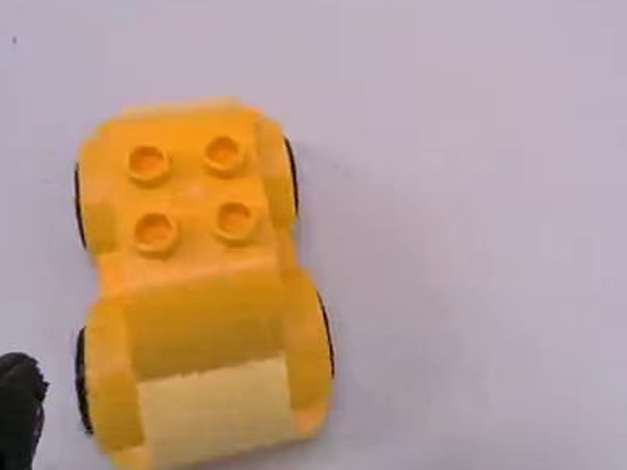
how much do we shift the wrist sideways to center the fingers on the yellow vehicle seen at column 204, row 344
Report lengths in cm. Leave out the unit. Positive means right.
-3.1
Please estimate how far the yellow vehicle seen at column 204, row 344 lies ahead of the gripper tips along its pointing axis. Report lengths in cm. Leave out the unit.
3.5
